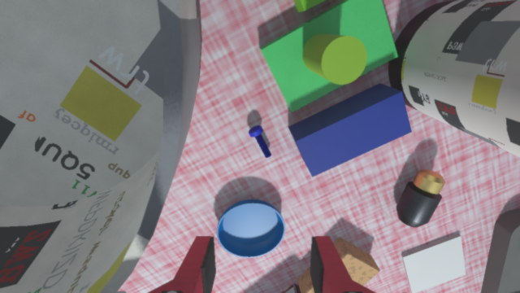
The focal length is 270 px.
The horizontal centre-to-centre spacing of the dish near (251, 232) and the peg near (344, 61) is 131 mm.
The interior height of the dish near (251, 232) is 10 mm.
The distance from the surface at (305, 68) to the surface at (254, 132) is 49 mm.
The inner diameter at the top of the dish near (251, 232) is 49 mm.
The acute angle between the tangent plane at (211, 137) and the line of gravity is 90°.
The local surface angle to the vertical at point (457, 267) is 90°.
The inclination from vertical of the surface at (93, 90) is 90°.
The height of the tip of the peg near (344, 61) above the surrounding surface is 37 mm.
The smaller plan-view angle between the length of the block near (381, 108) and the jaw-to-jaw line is 25°.
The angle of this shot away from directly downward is 24°.
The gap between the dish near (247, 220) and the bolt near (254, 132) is 33 mm.
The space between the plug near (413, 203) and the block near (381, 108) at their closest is 46 mm.
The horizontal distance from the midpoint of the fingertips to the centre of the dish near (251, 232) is 50 mm.
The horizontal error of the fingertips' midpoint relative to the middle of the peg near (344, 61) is 84 mm.
